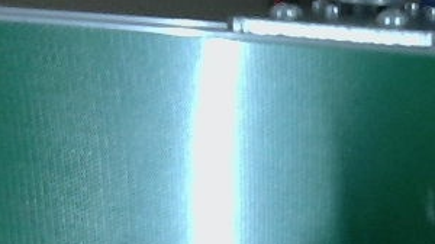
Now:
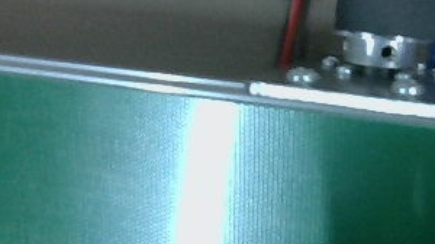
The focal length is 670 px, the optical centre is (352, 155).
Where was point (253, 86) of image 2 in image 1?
[235, 22]
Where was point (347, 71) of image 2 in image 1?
[335, 10]
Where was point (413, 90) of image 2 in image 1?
[398, 20]
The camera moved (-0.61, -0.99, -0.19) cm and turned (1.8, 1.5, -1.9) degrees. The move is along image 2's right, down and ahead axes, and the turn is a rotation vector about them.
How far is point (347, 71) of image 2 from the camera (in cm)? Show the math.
Match in image 1: (335, 10)
Lens distortion: small
Without the rotation = (335, 10) rotated by (-1.8, -1.5, 1.9) degrees = (322, 31)
Parallax in y = 31 - 71 = -40 px
Pixels from centre = 31 - 155 = -124 px
Depth = (focal length * move down - pixels from centre * move ahead) / parallax = (670 * (-0.99) - (-124) * (-0.19)) / (-40) = (-663.3 - 23.56) / (-40) = -686.86 / (-40) = 17.2 cm
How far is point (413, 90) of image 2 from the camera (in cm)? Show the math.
Match in image 1: (398, 20)
Lens distortion: small
Without the rotation = (398, 20) rotated by (-1.8, -1.5, 1.9) degrees = (384, 43)
Parallax in y = 43 - 90 = -47 px
Pixels from centre = 43 - 155 = -112 px
Depth = (focal length * move down - pixels from centre * move ahead) / parallax = (670 * (-0.99) - (-112) * (-0.19)) / (-47) = (-663.3 - 21.28) / (-47) = -684.58 / (-47) = 14.6 cm
